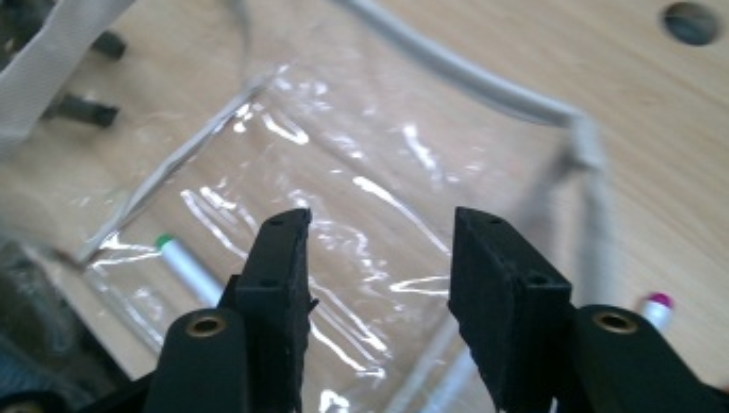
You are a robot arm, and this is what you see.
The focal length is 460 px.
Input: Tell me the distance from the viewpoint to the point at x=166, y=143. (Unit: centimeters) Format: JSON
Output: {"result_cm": 36.6}
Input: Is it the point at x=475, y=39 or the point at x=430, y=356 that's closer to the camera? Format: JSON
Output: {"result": "point at x=430, y=356"}
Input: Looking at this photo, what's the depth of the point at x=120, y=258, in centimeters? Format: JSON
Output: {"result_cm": 32.7}
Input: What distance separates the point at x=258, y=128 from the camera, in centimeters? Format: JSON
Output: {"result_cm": 37.1}
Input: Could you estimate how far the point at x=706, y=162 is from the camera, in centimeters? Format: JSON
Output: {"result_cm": 36.3}
